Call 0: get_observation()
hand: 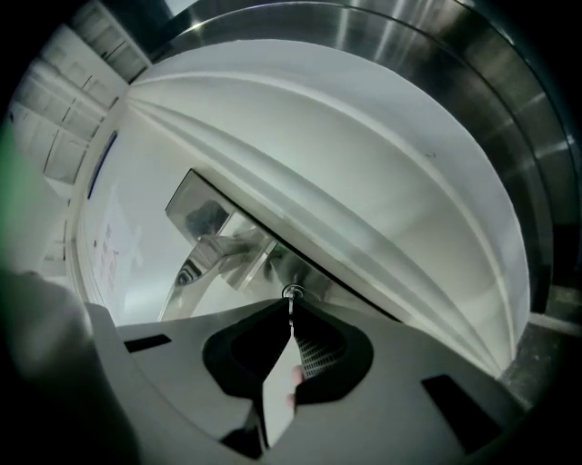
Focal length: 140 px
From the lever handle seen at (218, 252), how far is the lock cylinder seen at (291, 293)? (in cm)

It's about 7.6 centimeters.

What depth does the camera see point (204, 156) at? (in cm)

Estimated at 12.8 centimeters.

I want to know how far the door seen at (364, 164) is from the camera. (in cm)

Maybe 9.2 centimeters.

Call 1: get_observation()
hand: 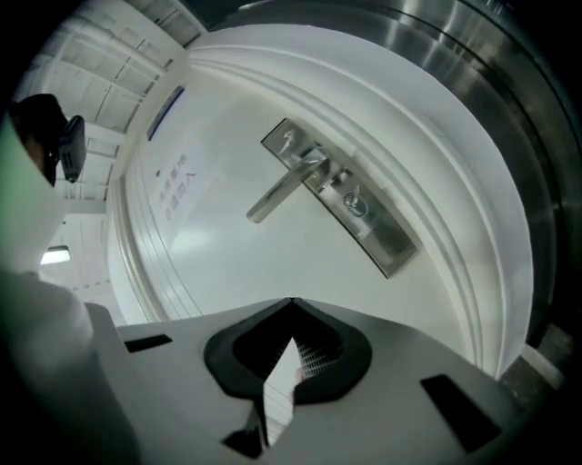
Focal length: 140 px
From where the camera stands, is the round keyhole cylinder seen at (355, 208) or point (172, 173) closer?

The round keyhole cylinder seen at (355, 208) is closer.

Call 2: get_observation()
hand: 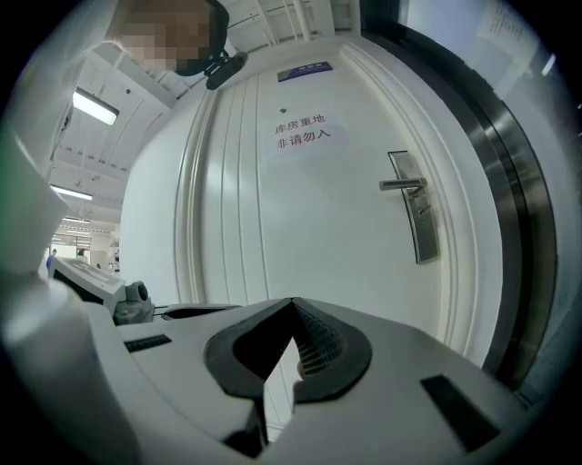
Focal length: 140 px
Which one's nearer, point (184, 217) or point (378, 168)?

point (378, 168)

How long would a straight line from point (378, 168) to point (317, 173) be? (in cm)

Roughly 18.3 centimeters in a straight line.

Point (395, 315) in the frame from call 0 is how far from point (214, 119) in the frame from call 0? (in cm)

Best guess: 29.9 centimeters.

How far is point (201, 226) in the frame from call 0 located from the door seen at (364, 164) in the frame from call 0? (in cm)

About 17.4 centimeters, straight-line.

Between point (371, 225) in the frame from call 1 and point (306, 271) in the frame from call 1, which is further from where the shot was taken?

Looks like point (306, 271) in the frame from call 1.

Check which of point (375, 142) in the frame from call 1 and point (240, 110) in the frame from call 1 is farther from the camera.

Point (240, 110) in the frame from call 1 is the farther one.

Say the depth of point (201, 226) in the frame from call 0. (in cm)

Roughly 14.0 centimeters from the viewpoint.

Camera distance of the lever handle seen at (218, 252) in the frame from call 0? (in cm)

The depth is 8.1 centimeters.

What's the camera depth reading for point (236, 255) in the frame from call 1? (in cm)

The depth is 26.8 centimeters.

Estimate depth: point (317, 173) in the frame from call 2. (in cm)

Somewhere near 38.2 centimeters.

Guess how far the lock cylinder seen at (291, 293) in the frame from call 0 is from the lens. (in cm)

Its depth is about 12.2 centimeters.

